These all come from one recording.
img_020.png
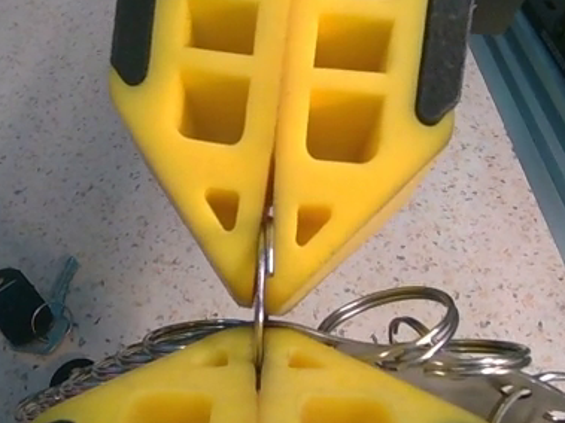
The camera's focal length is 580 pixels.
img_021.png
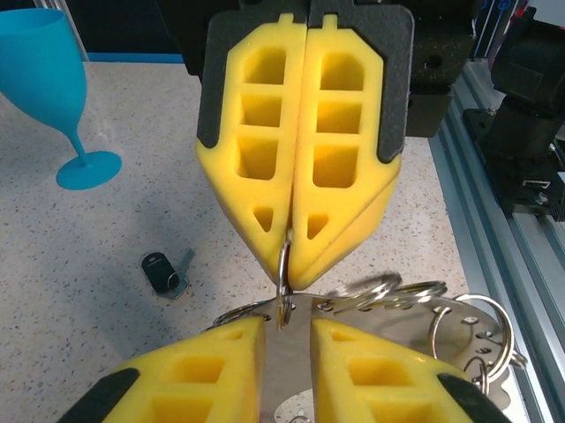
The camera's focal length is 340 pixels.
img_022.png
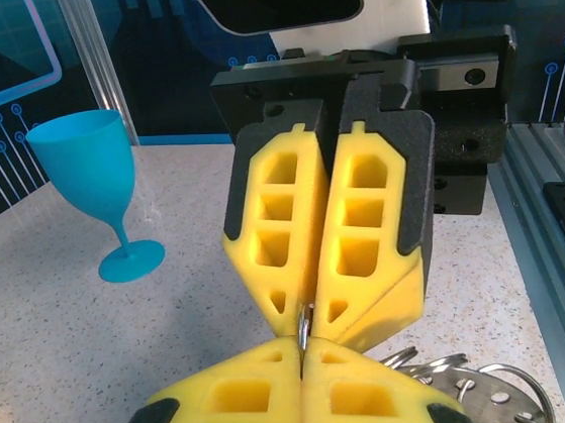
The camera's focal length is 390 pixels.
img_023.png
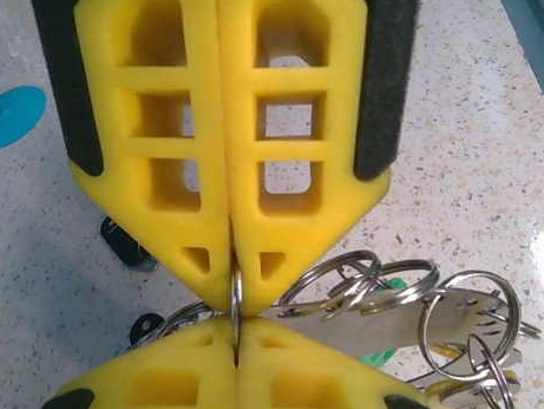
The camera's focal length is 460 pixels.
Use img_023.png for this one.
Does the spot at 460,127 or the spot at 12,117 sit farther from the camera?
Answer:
the spot at 12,117
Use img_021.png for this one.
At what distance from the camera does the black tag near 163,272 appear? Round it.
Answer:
0.30 m
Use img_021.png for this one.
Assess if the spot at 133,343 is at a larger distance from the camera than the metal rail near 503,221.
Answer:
no
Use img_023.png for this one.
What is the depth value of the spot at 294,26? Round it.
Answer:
0.07 m
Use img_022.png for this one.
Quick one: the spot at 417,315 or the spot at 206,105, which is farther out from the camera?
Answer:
the spot at 206,105
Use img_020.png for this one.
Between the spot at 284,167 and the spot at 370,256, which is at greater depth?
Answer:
the spot at 370,256
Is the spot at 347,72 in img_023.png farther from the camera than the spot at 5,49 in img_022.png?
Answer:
no
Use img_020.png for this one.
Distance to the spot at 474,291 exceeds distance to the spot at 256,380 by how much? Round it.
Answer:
0.20 m
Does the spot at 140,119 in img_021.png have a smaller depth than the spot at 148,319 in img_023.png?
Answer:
no
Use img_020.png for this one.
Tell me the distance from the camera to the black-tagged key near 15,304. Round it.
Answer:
0.27 m
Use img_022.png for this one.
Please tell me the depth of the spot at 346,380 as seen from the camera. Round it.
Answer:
0.07 m
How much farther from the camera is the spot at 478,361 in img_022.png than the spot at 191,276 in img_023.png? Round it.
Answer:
0.21 m
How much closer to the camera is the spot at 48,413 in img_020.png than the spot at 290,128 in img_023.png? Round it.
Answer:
0.24 m
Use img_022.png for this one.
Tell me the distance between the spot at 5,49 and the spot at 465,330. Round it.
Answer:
0.73 m
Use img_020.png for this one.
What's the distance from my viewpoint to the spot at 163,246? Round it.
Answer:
0.30 m
